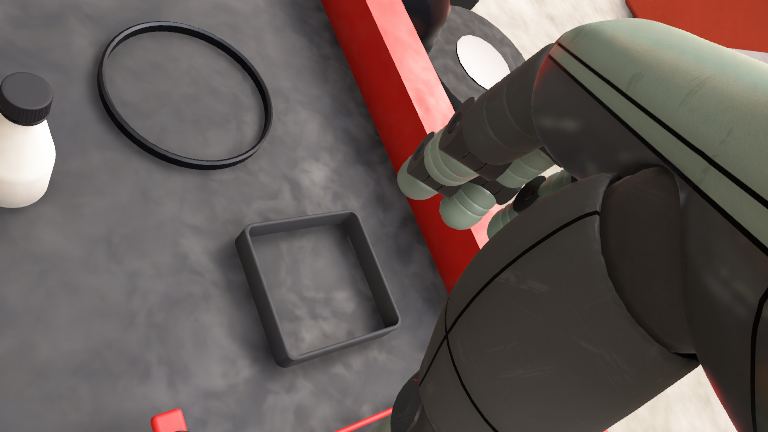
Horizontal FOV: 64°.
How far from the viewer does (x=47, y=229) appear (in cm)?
48.4

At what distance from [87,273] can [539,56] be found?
43.5 cm

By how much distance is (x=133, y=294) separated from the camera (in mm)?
497

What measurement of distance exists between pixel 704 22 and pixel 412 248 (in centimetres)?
329.8

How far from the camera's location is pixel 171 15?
0.651 m

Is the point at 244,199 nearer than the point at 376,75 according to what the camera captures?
Yes

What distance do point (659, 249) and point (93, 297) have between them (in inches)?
18.85

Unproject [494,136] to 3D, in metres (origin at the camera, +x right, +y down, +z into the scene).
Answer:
(0.032, -0.023, 0.177)

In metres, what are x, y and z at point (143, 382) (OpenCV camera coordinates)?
(-0.183, 0.127, 0.471)

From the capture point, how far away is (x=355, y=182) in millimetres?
684

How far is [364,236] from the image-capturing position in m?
0.624

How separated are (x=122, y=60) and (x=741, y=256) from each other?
2.025 ft

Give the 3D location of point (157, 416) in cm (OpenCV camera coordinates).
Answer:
(-13.0, 11.5, 35.5)

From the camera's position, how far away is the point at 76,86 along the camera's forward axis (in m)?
0.554

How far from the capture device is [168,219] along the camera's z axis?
0.543 m

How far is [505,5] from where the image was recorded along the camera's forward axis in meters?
2.845

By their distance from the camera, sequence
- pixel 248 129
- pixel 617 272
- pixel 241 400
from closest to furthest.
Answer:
pixel 617 272 < pixel 241 400 < pixel 248 129

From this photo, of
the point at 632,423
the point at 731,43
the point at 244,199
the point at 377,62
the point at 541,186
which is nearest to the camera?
the point at 541,186

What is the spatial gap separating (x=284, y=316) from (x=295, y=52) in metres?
0.329

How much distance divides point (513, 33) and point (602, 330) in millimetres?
2857

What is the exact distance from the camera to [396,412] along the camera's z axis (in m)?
0.124

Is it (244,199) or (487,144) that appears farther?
(244,199)

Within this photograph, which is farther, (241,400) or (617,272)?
(241,400)
